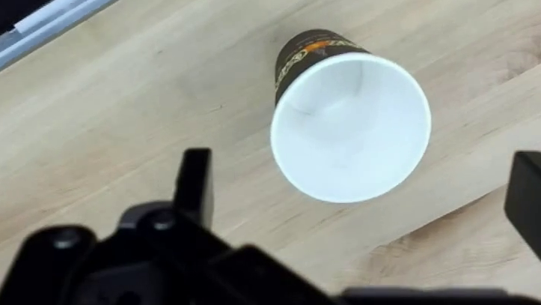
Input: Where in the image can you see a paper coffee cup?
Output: 351,120
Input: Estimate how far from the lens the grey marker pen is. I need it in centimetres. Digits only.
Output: grey marker pen not visible
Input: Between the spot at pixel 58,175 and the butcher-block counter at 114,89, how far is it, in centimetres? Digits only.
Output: 8.2
